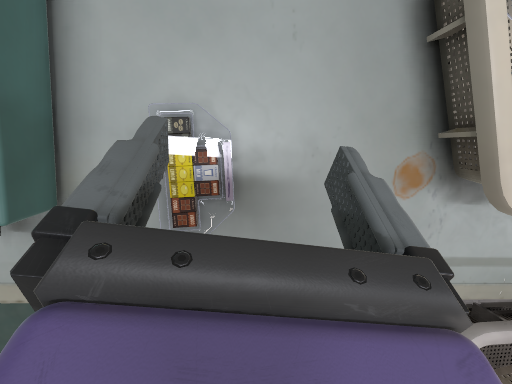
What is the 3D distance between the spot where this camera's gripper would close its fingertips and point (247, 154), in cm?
14.1

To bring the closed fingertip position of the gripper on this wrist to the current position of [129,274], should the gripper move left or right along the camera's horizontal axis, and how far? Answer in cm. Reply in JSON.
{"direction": "left", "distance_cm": 2.5}

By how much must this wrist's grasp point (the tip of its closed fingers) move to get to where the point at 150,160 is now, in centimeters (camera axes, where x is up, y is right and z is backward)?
(-0.9, -4.2, 4.4)

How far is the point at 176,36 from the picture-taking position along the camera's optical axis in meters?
0.264

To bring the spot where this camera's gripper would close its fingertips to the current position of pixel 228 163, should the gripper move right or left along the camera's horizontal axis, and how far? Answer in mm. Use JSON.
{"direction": "left", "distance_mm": 27}

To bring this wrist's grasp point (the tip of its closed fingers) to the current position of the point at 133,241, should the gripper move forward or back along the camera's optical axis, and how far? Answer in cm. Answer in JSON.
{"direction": "back", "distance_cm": 9.0}

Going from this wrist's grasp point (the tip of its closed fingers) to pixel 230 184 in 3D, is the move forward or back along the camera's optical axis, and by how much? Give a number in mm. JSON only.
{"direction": "forward", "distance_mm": 129}

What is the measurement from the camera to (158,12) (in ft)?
0.849

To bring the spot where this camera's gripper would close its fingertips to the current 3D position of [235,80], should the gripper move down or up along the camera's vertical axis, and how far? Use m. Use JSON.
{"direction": "up", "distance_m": 0.095}

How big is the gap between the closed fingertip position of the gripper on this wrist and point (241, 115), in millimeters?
146

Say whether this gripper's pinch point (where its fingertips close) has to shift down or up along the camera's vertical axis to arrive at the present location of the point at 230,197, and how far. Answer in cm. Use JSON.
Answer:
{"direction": "down", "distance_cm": 2.8}

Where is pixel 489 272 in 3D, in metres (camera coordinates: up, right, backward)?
(-0.108, 0.314, -0.354)

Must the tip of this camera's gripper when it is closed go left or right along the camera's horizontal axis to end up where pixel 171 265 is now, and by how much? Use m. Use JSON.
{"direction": "left", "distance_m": 0.017}

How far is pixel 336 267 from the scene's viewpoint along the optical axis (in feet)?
0.219

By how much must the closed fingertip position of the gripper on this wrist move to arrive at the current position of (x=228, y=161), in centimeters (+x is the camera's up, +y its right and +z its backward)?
(1.0, -2.7, -12.5)

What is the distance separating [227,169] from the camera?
0.278m

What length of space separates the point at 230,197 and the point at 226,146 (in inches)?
2.14

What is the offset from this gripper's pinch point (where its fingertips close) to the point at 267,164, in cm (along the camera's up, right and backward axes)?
(0.9, 1.5, -14.4)
